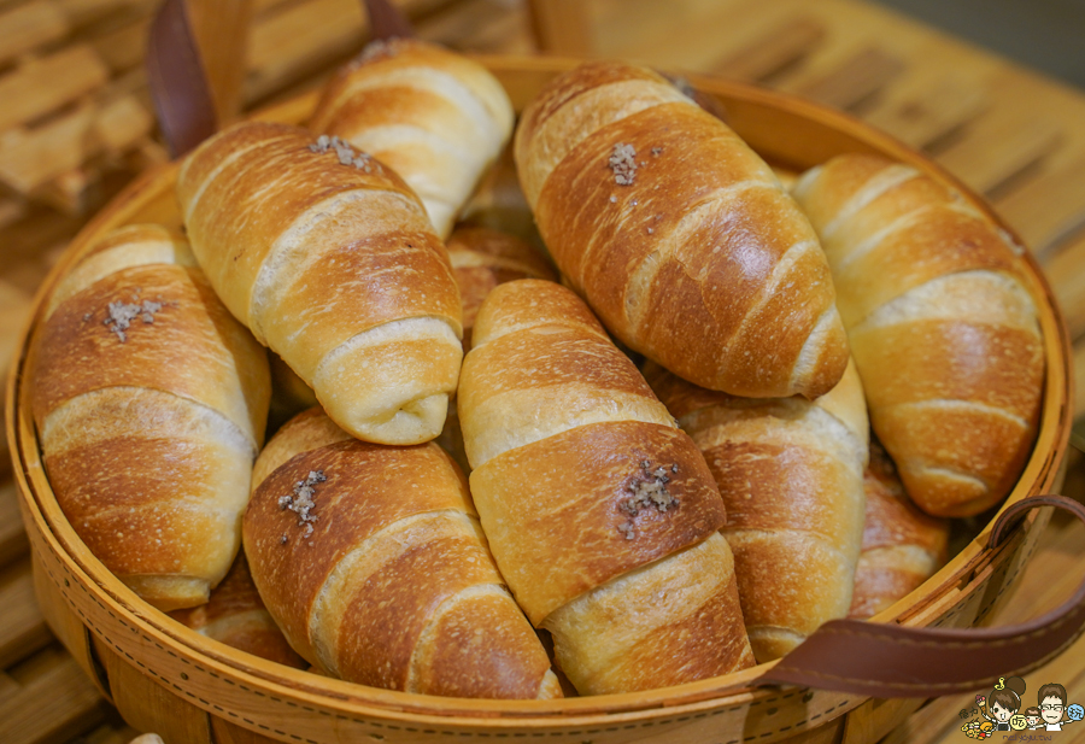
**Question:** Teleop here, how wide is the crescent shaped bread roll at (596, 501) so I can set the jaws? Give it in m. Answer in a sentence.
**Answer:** The width across the crescent shaped bread roll at (596, 501) works out to 0.060 m.

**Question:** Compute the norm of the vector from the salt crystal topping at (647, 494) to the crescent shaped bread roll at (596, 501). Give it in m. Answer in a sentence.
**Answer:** The actual distance between the salt crystal topping at (647, 494) and the crescent shaped bread roll at (596, 501) is close to 0.014 m.

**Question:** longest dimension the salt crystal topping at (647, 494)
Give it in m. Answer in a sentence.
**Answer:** Judging from the image, the salt crystal topping at (647, 494) is about 0.023 m long.

